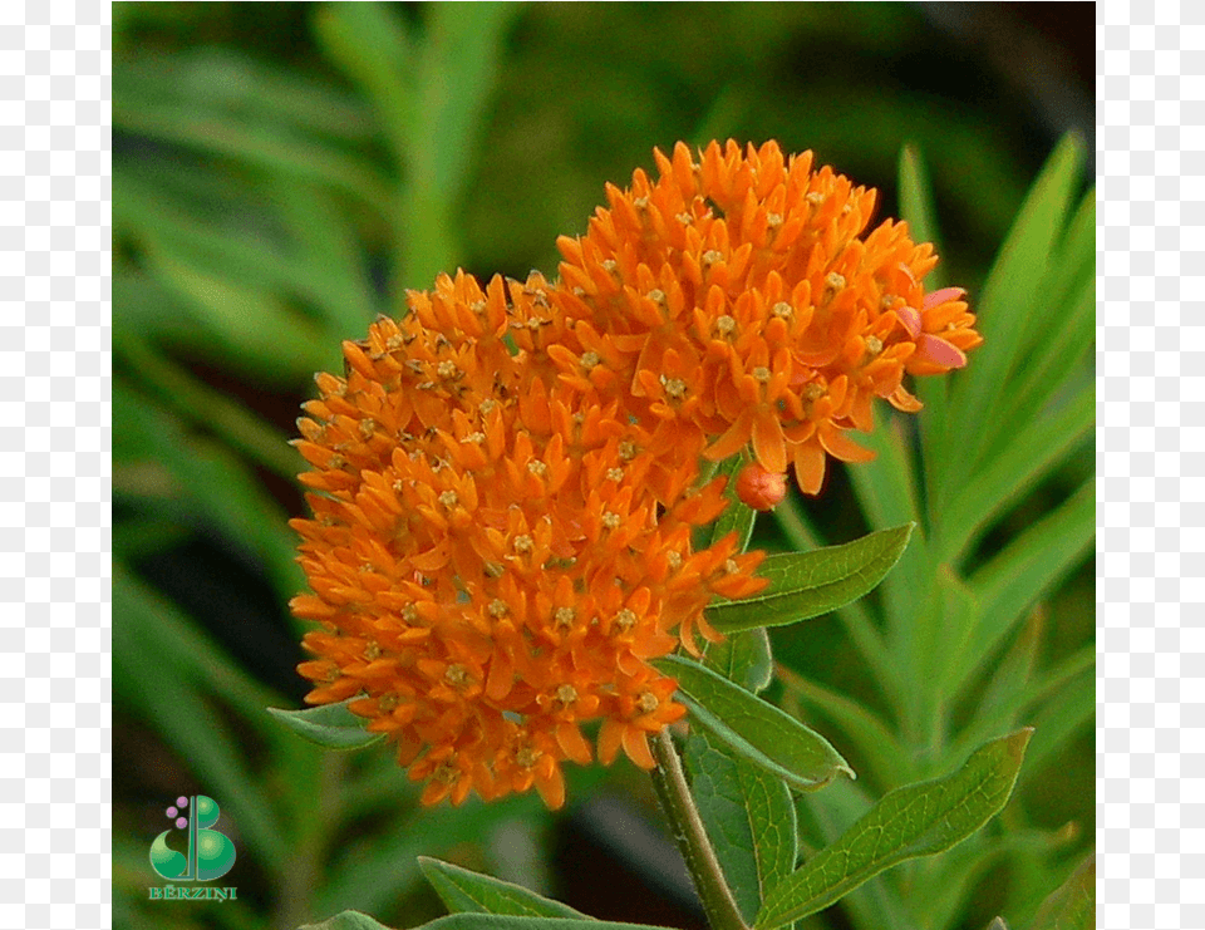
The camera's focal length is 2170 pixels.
**How wide does the hand have to open to take the narrow green leaf near (1008,311)? (in m)**
0.011m

